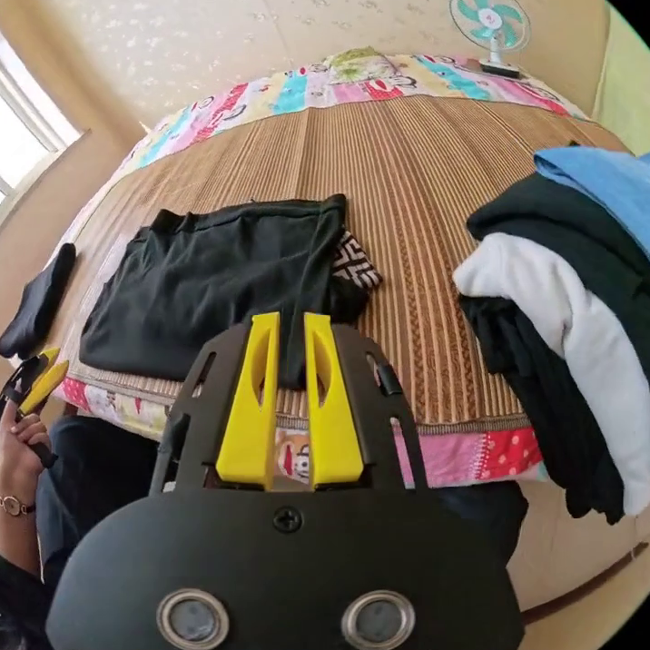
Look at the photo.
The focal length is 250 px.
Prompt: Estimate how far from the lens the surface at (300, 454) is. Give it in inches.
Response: The camera is 10.2 in from the surface at (300, 454).

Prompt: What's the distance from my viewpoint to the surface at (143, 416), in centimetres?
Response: 28.6 cm or so.

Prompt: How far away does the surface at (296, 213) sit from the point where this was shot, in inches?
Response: 15.4 in or so.

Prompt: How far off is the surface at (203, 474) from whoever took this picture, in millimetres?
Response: Roughly 53 mm from the viewpoint.

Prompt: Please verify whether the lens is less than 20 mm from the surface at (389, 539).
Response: Nope.

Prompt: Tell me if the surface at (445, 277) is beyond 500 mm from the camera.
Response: Nope.

